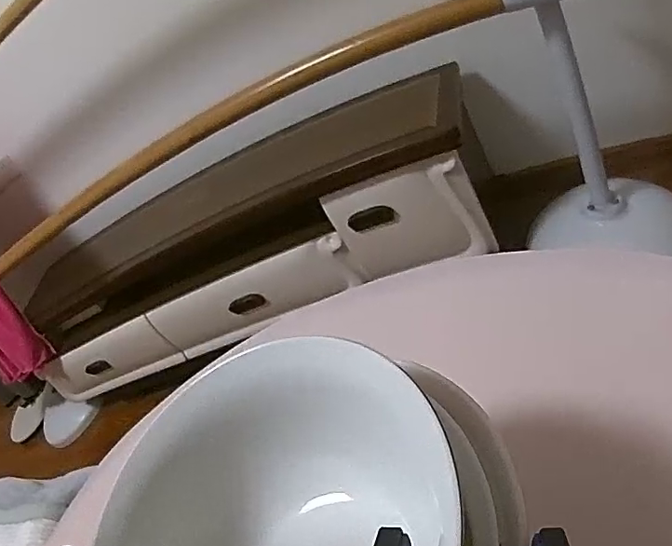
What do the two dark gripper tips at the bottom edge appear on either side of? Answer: The rims of the stacked white bowls
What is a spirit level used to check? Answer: It is used to check whether a surface is perfectly horizontal or vertical.
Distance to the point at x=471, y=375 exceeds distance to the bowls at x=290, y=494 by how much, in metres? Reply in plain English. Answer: It's 0.07 metres deeper.
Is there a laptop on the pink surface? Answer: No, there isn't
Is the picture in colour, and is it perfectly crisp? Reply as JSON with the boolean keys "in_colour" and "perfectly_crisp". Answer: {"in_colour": true, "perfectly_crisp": false}
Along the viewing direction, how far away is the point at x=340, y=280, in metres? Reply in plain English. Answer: Its depth is about 1.29 metres.
